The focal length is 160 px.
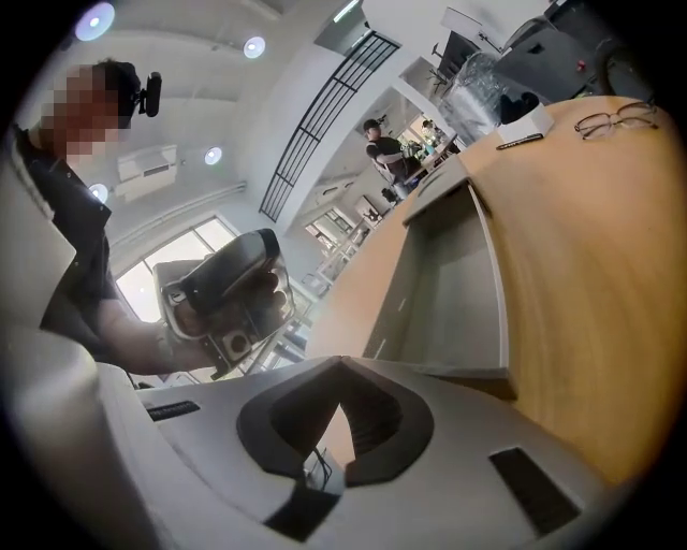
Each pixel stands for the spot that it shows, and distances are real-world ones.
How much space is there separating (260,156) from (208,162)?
1694 millimetres

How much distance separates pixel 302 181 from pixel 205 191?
3.365 metres

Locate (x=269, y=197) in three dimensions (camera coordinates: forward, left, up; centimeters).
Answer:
(529.9, 267.6, 269.0)

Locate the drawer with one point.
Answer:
(457, 289)

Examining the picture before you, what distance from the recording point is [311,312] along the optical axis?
16.686 feet

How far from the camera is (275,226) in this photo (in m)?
5.868

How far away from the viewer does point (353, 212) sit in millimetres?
8854

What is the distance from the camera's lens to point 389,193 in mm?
7909

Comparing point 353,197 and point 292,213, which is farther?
point 353,197

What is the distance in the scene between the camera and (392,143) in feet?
5.858

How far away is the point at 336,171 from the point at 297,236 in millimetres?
2968

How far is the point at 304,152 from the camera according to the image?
4.116 metres

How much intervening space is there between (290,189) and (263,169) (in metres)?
1.255

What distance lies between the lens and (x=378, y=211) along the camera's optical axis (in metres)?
8.589

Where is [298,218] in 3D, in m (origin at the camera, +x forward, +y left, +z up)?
(6.394, 1.846, 2.170)

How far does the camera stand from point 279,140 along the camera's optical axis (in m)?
3.997

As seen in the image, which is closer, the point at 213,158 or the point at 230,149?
the point at 213,158
